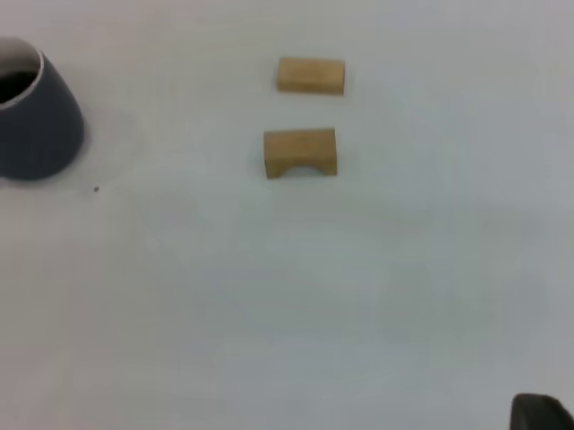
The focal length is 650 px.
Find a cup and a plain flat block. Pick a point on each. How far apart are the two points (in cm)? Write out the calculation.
Cup: pixel (32, 124), depth: about 54.5 cm
Plain flat block: pixel (311, 76), depth: about 64.1 cm
Gap across the image: about 23.8 cm
Depth gap = 64.1 - 54.5 = 9.6 cm
Total distance = sqrt(gap across the image^2 + depth gap^2) = sqrt(23.8^2 + 9.6^2) = 25.7 cm
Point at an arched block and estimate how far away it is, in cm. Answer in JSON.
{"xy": [300, 153], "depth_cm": 57.2}
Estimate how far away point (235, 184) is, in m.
0.591
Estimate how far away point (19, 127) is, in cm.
53.9
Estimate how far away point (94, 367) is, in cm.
50.6
